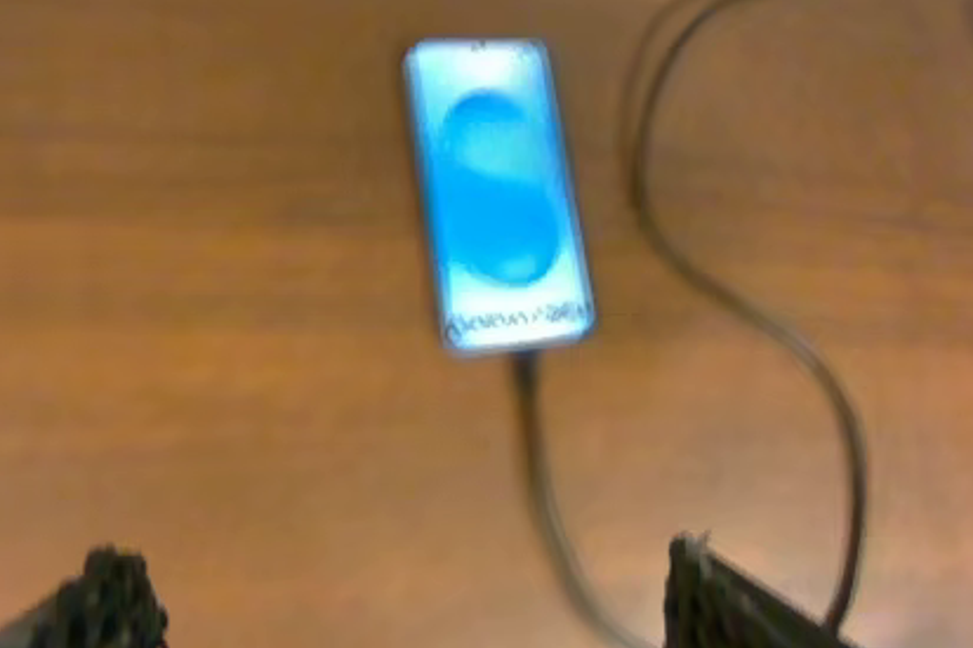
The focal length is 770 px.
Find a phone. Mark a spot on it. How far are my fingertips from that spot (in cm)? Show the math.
Where the fingertips would meet: pixel (408, 592), depth ≈ 9.5 cm
Phone: pixel (495, 177), depth ≈ 37.9 cm
Forward = object depth - fingertip depth = 37.9 - 9.5 = 28.4 cm
Right of the fingertips ≈ 4.0 cm
Down from the fingertips ≈ -10.5 cm
Straight-line distance = √(forward² + right² + down²) = √(28.4² + 4.0² + (-10.5)²) = 30.5 cm
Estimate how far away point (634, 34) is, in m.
0.428
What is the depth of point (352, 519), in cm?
33.8
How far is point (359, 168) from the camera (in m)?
0.371
